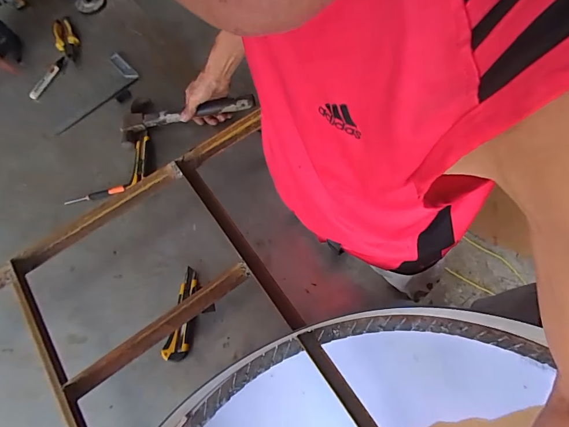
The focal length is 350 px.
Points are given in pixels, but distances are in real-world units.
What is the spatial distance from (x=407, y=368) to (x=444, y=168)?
0.500 m

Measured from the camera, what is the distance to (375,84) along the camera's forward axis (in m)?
0.190

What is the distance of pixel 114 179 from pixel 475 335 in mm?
753

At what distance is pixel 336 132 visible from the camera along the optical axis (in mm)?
254

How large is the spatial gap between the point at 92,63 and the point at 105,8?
0.192 metres

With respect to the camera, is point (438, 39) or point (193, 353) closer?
point (438, 39)

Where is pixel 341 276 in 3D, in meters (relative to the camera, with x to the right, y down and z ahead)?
(0.106, 0.117, 0.654)

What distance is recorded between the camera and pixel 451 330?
531mm

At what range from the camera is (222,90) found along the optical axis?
0.713 metres

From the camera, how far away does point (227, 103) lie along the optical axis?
730mm

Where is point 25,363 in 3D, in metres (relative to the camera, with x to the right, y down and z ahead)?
(-0.494, 0.285, 0.668)

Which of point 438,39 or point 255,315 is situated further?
point 255,315

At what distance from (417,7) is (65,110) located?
88.5 cm

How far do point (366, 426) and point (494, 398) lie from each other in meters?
0.219

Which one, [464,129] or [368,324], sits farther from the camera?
[368,324]

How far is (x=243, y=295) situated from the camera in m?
0.637

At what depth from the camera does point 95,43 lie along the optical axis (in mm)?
883

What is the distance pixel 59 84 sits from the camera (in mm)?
841

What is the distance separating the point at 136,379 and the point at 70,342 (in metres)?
0.135

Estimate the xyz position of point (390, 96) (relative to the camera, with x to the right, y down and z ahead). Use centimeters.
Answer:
(5.6, -6.2, 18.6)

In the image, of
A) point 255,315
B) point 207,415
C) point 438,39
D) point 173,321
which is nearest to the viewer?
point 438,39

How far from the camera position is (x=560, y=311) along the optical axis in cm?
20.7

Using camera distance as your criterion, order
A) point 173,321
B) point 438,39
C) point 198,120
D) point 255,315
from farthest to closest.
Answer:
point 198,120
point 255,315
point 173,321
point 438,39
